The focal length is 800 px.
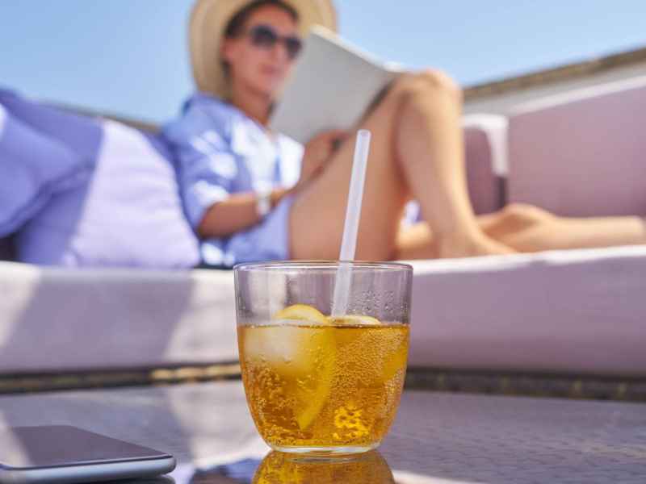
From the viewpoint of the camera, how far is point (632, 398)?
1057 mm

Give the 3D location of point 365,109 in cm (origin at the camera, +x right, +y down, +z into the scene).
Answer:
(10, -30, 183)

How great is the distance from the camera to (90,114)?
2.62 m

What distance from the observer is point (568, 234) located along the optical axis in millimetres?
1490

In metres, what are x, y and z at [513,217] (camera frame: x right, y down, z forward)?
(0.39, -0.05, 1.65)

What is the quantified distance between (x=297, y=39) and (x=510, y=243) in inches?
49.8

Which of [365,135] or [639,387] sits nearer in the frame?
[365,135]

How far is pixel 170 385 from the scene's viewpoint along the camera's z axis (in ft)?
4.56

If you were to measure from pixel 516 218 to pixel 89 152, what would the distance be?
0.97m

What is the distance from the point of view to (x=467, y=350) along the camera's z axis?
1228mm

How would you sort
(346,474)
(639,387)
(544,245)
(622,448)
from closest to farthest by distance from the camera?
(346,474) < (622,448) < (639,387) < (544,245)

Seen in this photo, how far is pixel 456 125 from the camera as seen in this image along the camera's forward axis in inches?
69.3

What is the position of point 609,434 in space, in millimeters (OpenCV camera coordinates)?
(213, 143, 592)

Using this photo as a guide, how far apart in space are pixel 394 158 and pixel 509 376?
725 millimetres

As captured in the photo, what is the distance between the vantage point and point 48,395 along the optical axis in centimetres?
106

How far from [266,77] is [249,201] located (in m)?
0.67

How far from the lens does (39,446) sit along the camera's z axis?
46 cm

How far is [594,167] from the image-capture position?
1896 mm

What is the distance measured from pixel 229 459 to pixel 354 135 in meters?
1.39

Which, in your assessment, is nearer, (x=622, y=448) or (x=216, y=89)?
(x=622, y=448)

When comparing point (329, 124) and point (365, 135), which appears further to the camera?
point (329, 124)

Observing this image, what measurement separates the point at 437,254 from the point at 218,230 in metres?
0.62

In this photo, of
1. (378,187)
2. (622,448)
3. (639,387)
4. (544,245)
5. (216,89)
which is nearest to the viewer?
(622,448)
